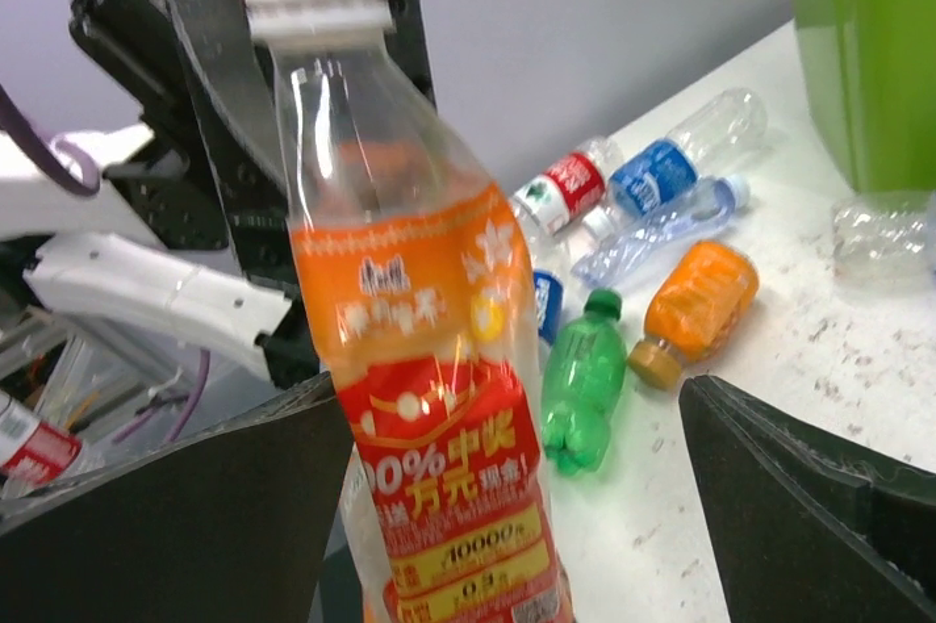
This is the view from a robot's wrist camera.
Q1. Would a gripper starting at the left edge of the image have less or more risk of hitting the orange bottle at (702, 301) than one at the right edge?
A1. less

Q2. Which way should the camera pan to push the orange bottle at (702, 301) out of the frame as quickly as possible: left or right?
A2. left

